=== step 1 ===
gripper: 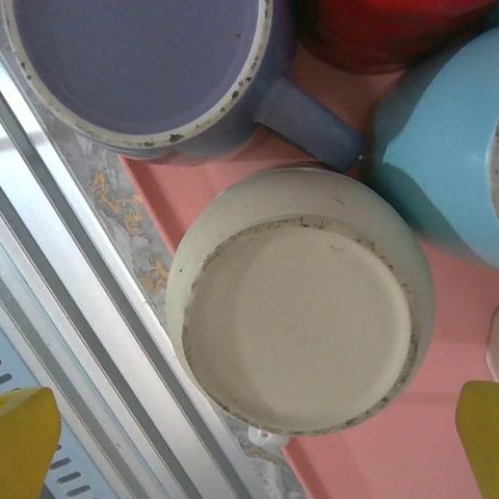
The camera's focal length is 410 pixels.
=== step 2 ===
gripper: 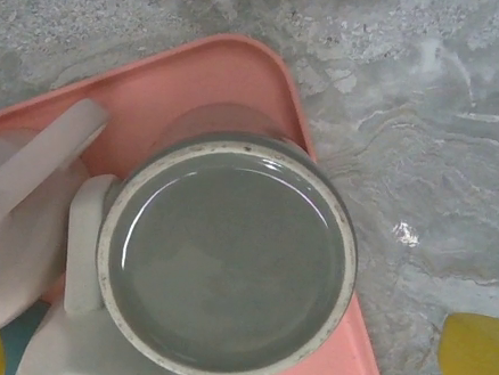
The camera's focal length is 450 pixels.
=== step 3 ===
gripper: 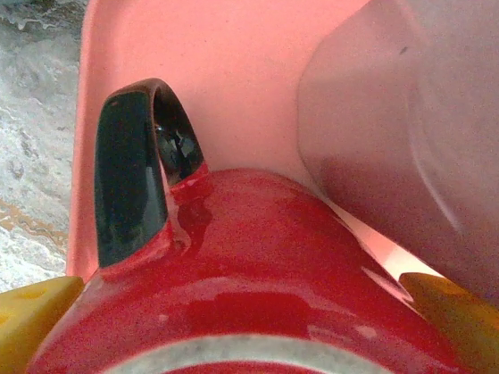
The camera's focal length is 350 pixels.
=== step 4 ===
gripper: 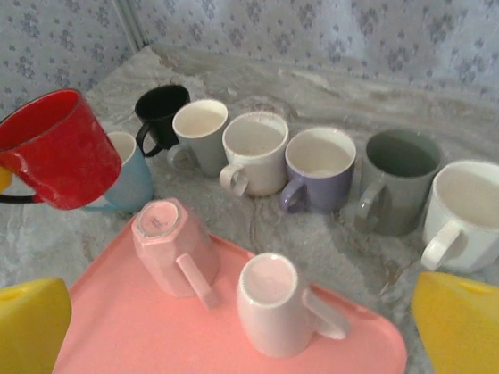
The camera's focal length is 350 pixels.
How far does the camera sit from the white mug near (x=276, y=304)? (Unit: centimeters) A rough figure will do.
Roughly 30 centimeters.
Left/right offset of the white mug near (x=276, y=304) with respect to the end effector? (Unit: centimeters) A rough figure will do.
Right by 3 centimeters.
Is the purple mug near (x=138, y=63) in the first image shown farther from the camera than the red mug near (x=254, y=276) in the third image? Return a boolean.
True
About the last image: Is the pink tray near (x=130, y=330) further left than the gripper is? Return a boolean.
True
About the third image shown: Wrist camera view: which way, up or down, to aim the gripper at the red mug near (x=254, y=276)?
Up.
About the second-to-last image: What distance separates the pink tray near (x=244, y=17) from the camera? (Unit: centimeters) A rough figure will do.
Roughly 12 centimeters.
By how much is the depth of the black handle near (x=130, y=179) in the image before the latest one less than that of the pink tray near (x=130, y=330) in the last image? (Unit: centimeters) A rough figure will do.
34 centimeters.
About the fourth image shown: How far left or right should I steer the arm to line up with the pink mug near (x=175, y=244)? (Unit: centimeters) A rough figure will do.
Left by 6 centimeters.
